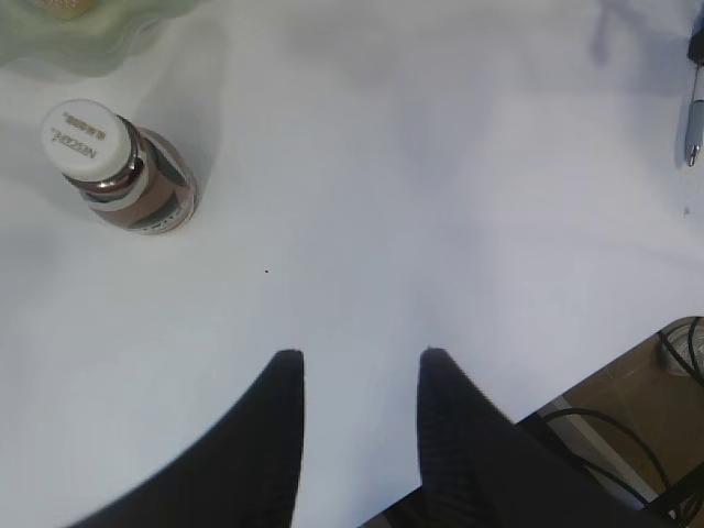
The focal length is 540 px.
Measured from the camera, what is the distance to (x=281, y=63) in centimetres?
40.4

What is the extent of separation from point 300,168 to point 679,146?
1.039ft

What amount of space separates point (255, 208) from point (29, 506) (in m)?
0.247

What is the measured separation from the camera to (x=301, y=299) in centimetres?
39.6

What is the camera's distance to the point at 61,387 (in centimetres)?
36.6

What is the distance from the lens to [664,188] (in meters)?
0.451

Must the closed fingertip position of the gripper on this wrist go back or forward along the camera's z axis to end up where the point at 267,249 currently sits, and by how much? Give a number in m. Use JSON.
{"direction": "forward", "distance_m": 0.273}

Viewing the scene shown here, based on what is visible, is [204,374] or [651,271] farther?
[651,271]

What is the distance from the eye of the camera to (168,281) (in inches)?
15.02

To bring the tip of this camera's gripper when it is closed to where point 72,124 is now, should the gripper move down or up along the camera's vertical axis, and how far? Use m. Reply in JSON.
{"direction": "up", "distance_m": 0.080}

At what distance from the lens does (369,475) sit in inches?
15.64

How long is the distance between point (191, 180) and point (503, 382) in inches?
10.75

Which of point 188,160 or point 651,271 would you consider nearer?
point 188,160

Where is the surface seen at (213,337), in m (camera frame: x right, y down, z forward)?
(-0.099, 0.065, 0.384)

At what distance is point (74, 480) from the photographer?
1.194 ft

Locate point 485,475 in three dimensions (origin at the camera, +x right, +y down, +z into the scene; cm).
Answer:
(1.8, 3.1, 7.2)

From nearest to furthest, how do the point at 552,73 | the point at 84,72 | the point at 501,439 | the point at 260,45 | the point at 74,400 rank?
the point at 501,439 < the point at 84,72 < the point at 74,400 < the point at 260,45 < the point at 552,73

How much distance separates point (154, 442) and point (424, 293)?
0.714ft

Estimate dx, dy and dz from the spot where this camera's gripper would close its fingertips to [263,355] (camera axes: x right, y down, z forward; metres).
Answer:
(-0.067, 0.048, 0.269)

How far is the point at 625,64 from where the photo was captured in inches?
17.76

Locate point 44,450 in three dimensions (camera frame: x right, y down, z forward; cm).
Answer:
(-20.4, 13.6, 36.2)

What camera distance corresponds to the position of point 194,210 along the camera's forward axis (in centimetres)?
38.1

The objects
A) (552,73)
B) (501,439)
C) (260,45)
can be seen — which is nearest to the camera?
(501,439)

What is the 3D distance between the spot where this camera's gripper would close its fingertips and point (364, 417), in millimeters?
294

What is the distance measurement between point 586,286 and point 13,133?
436mm

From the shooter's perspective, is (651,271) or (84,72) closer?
(84,72)

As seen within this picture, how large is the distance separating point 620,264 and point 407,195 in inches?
7.28
